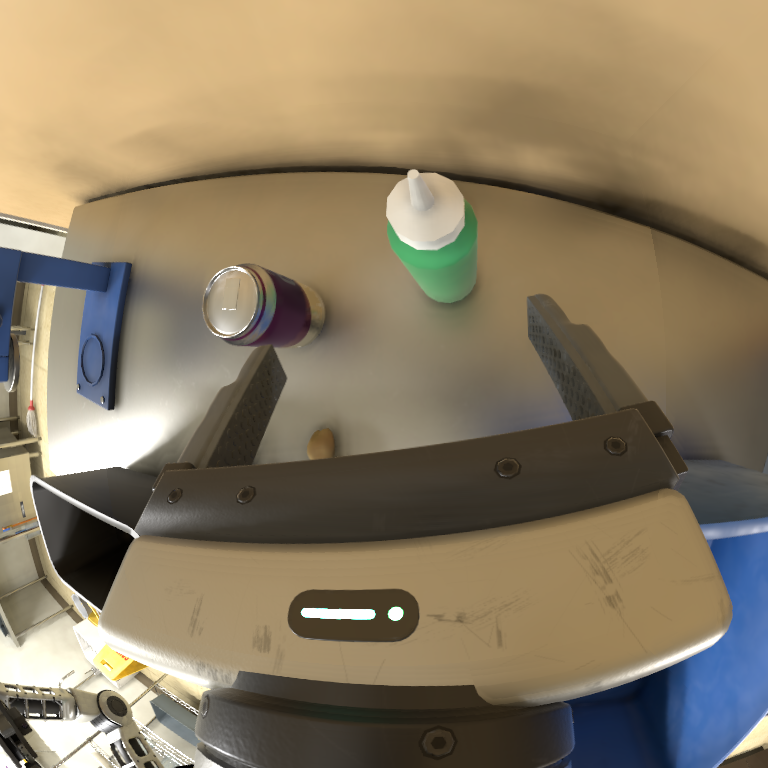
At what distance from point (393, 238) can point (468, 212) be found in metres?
0.046

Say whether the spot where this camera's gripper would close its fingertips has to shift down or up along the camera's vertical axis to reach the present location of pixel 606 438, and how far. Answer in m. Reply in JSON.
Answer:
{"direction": "down", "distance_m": 0.029}

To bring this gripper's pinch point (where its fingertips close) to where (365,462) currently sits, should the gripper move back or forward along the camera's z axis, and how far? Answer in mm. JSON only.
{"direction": "back", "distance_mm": 84}

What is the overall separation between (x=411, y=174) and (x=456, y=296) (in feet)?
0.559

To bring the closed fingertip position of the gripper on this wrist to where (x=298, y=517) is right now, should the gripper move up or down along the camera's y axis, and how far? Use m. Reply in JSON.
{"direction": "down", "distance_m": 0.043}

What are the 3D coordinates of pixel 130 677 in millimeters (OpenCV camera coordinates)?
(-2281, 2640, 1868)

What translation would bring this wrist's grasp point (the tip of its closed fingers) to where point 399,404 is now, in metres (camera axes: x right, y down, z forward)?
(0.009, 0.039, 0.194)

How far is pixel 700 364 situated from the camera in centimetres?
26.5

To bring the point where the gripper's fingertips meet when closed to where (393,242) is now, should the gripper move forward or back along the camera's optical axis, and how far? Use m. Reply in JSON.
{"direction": "forward", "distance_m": 0.049}

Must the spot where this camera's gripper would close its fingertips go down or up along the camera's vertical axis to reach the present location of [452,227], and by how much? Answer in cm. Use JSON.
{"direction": "up", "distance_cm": 6.0}

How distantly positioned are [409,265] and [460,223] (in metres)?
0.048

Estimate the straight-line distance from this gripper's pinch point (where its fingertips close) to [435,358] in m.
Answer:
0.187

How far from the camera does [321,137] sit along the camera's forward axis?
0.298 metres

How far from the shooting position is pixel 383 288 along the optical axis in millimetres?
341

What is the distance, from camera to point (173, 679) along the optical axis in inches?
73.03

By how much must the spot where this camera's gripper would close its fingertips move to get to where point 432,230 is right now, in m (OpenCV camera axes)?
(0.018, -0.058, 0.017)

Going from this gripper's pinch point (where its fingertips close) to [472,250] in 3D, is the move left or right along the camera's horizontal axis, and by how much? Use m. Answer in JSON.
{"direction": "right", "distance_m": 0.048}

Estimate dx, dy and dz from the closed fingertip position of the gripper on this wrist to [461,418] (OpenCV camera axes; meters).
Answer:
(0.066, 0.052, 0.180)

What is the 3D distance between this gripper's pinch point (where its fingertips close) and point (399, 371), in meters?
0.192

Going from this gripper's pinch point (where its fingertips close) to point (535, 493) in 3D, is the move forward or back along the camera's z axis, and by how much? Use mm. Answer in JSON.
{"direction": "back", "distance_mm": 99}
